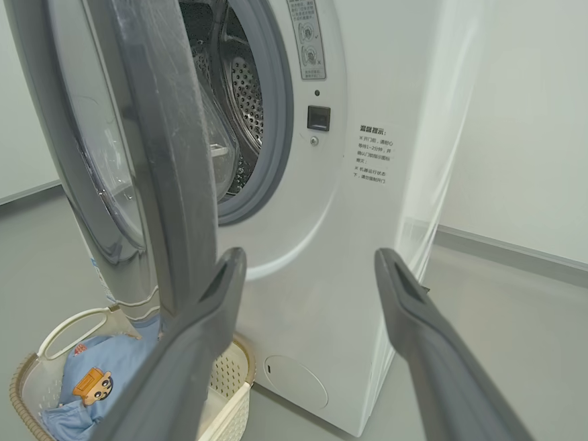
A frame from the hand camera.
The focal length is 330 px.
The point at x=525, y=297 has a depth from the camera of seventy-nine centimetres.
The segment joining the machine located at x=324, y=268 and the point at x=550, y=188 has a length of seventy centimetres.
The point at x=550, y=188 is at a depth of seventy-six centimetres.
